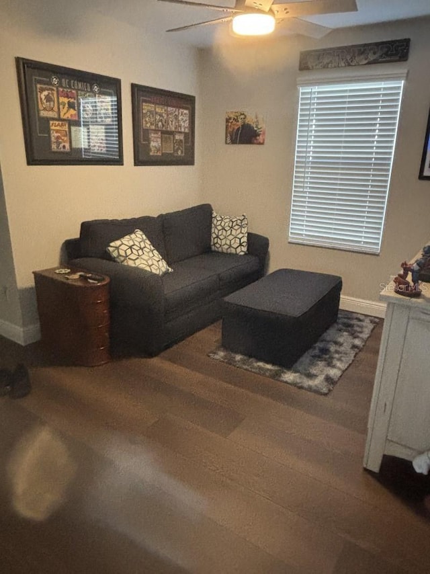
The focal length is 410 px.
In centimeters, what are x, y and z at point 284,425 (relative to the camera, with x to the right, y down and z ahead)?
(40, 80, 238)

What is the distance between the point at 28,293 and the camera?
3.18 metres

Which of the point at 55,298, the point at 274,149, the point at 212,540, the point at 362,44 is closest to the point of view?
the point at 212,540

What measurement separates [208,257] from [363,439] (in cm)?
237

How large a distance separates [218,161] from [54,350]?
2.68 metres

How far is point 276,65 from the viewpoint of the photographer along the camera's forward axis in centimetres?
397

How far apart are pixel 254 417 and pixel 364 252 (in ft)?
7.23

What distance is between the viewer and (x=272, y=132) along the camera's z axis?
4.16m

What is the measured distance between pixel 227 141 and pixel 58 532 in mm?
3856

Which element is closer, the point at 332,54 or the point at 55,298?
the point at 55,298

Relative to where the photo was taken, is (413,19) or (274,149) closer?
(413,19)

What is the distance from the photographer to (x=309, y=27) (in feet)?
9.14

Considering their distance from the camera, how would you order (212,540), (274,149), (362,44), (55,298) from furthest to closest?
(274,149), (362,44), (55,298), (212,540)

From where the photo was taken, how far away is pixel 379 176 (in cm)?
372

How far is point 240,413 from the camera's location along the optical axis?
8.13 ft

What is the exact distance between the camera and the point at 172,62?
4.01 meters

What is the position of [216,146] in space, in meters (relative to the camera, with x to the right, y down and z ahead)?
(0.02, -1.55, 4.53)

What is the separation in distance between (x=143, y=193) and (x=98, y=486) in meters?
2.79

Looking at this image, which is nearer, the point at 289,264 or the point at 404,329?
the point at 404,329

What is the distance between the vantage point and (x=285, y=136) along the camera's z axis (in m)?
4.10

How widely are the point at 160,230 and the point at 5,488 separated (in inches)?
98.5

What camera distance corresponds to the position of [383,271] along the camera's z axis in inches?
152

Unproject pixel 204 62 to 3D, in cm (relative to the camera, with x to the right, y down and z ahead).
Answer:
(-11, -237, 433)
